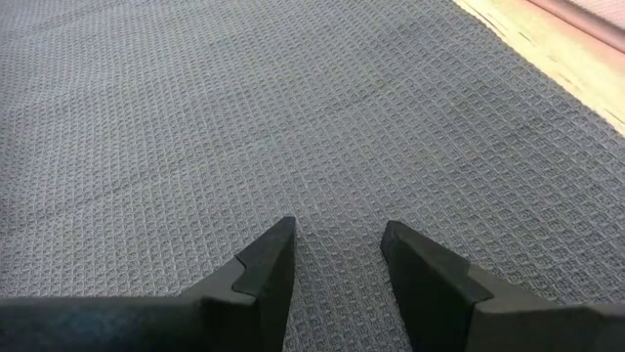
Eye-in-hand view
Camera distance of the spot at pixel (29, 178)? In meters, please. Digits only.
0.149

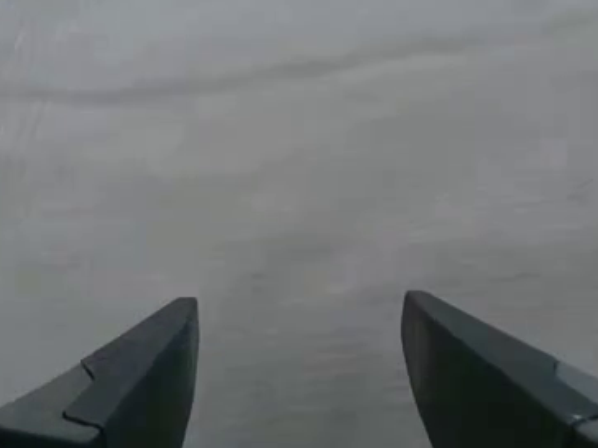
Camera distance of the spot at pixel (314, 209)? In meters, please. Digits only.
0.162

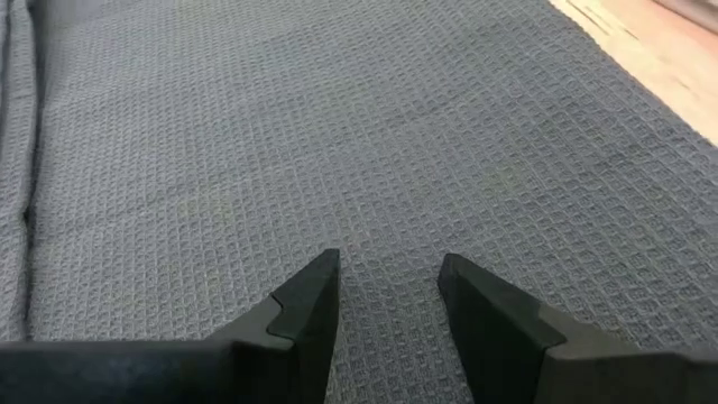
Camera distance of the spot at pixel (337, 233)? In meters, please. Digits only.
0.122

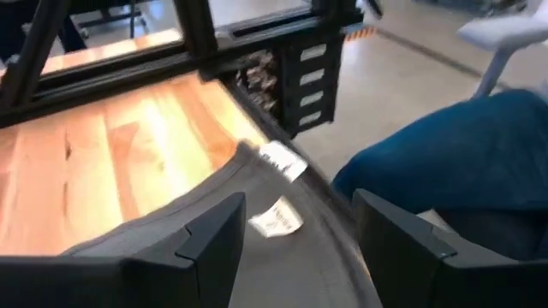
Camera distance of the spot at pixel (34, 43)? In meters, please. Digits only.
0.295

